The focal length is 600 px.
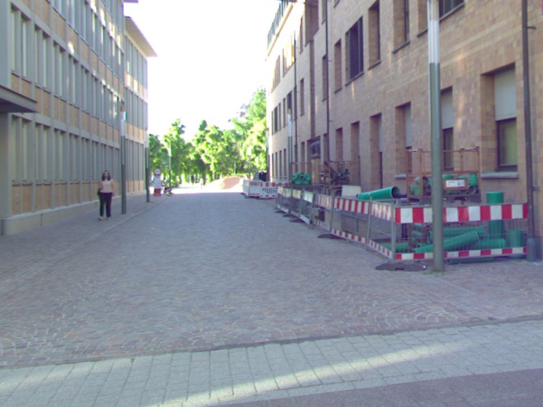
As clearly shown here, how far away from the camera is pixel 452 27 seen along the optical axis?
13209 mm

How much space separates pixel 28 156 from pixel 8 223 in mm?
3250

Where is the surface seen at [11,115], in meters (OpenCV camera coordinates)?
(-7.31, -2.48, 18.27)

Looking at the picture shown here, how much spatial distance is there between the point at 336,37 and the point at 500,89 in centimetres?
1519

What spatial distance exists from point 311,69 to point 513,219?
977 inches

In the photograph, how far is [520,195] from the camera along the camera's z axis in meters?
10.5

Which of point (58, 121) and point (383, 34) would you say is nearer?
point (383, 34)

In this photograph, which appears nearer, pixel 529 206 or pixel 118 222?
pixel 529 206

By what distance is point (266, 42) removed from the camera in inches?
2274

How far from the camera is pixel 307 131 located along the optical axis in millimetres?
34602

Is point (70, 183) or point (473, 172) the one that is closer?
point (473, 172)

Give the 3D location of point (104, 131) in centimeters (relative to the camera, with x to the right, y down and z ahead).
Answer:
(-906, -394, 3489)

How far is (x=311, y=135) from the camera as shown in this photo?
33597 millimetres

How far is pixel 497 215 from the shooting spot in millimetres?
9810

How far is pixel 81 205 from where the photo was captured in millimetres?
28840

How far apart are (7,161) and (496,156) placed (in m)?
13.5

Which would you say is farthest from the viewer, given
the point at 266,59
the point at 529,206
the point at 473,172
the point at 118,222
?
the point at 266,59

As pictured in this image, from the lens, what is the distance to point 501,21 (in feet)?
36.0

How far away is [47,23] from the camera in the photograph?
2268cm

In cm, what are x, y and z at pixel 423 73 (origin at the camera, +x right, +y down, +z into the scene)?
(401, -335, 1540)

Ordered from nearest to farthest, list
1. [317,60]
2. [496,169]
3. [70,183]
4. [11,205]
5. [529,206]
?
[529,206] → [496,169] → [11,205] → [70,183] → [317,60]

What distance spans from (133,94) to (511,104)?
4312 centimetres

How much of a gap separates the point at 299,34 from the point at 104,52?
11324 millimetres
